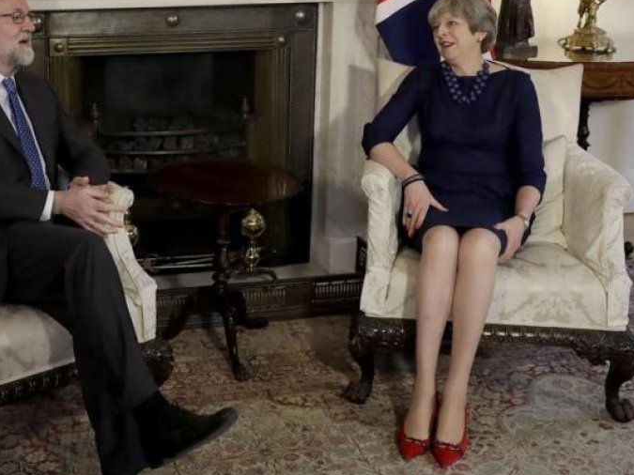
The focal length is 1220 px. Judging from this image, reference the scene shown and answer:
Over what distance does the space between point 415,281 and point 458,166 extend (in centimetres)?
33

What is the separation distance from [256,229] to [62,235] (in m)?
1.23

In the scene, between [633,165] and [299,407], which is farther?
[633,165]

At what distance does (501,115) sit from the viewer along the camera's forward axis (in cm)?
312

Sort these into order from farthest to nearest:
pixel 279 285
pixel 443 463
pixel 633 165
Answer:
1. pixel 633 165
2. pixel 279 285
3. pixel 443 463

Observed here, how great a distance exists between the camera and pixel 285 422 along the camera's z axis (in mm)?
3045

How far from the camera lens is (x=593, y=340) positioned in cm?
305

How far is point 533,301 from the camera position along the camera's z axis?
303 cm

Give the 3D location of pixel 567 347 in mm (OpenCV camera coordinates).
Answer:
(630, 278, 3114)

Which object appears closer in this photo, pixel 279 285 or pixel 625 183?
pixel 625 183

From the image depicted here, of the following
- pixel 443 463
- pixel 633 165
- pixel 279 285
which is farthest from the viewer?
pixel 633 165

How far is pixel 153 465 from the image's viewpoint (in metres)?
2.46

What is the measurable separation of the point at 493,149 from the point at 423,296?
459mm

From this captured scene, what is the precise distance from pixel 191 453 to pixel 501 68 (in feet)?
4.15

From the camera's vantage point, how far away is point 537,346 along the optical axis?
354 cm

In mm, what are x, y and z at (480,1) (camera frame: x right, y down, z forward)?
(402, -583, 3055)

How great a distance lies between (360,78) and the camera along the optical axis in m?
4.04

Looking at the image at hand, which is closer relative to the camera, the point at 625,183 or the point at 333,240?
the point at 625,183

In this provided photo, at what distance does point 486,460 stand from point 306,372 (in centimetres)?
66

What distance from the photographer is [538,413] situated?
10.4 feet

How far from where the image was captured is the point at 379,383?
10.8 feet

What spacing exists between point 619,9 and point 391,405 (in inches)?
89.1

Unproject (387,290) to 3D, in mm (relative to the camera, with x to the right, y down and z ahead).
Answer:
(174, 132, 3041)
